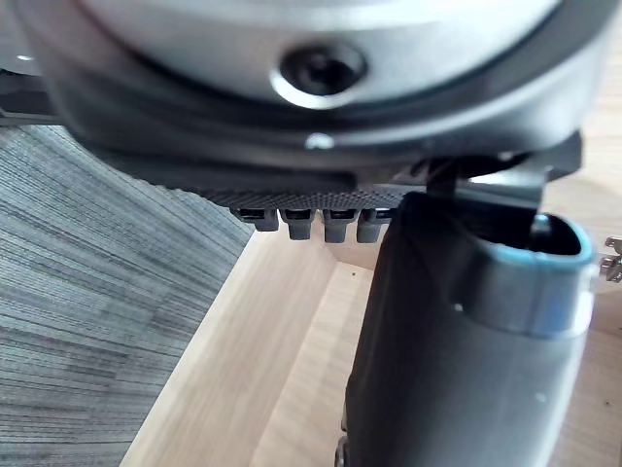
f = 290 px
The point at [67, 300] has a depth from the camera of 18 inches.
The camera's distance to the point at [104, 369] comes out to 21 inches.
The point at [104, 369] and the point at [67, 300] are 6 inches apart.
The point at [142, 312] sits 23 inches from the camera.
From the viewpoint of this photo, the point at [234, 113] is 2 inches away.
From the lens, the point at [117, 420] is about 23 inches away.
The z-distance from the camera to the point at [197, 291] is 26 inches.
